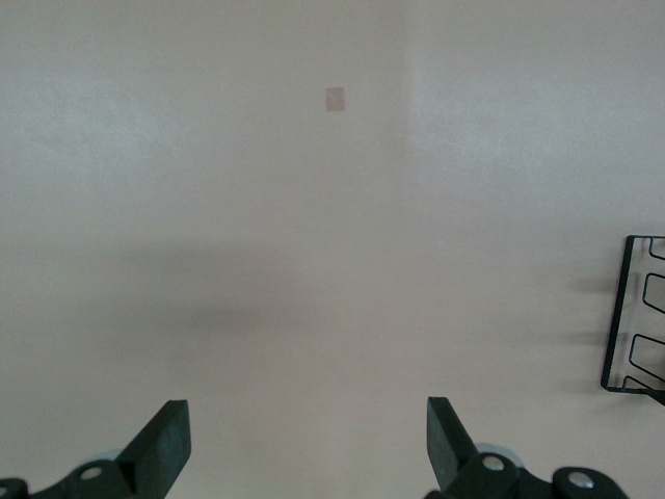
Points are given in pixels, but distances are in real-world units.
Between pixel 26,422 and pixel 633,197, the distance is 0.94m.
From where the picture was taken, pixel 26,422 is about 0.61m away.
Measured from the camera, pixel 207,346 is 0.59m away.
The z-distance from the camera to pixel 633,197 is 0.54m.
The direct distance between pixel 311,280 and pixel 207,346 works out to 0.18m.
The 3D distance between pixel 156,338 and pixel 510,277 comes to 0.51m.
The z-distance from the camera to pixel 510,277 is 0.56m.
The depth of pixel 311,280 is 0.56m.
